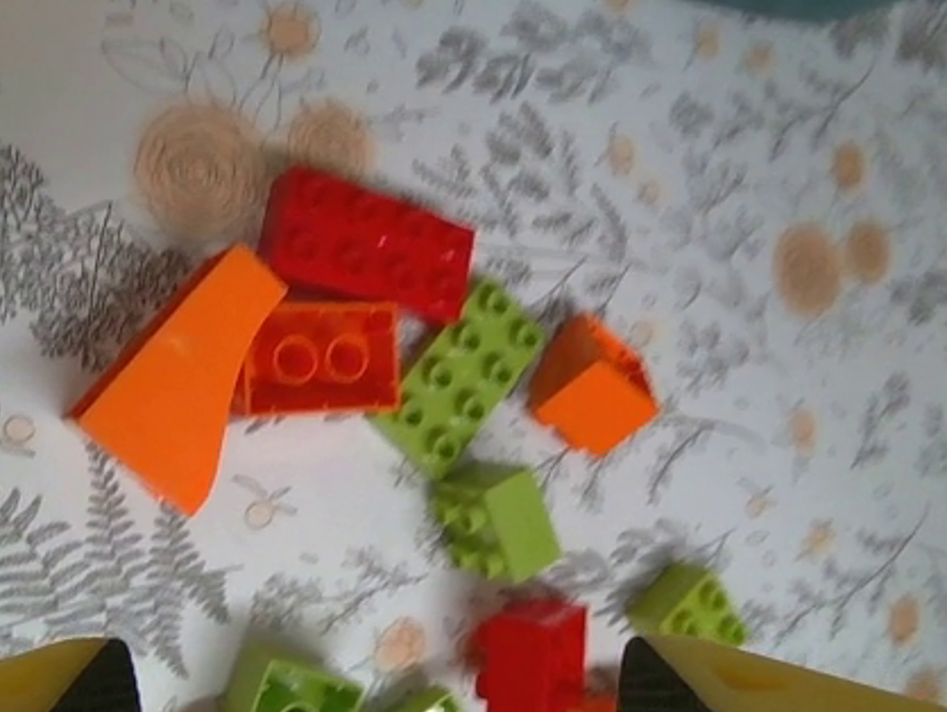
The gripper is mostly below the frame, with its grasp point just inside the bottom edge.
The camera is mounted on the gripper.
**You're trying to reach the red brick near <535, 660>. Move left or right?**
Right, that's it.

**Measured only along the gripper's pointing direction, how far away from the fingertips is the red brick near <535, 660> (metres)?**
Around 0.13 metres forward.

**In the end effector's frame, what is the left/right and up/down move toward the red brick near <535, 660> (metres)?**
The gripper should go 0.05 metres right and 0.13 metres down.

